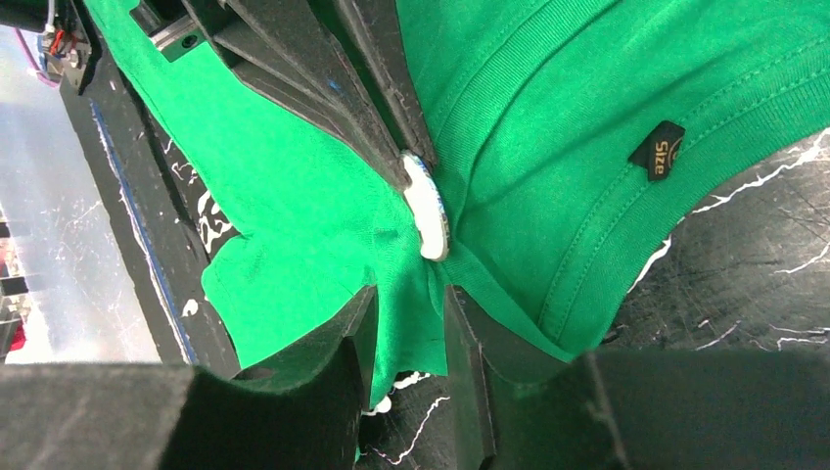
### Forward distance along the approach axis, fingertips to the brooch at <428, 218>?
0.8 in

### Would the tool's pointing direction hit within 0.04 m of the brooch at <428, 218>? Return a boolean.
true

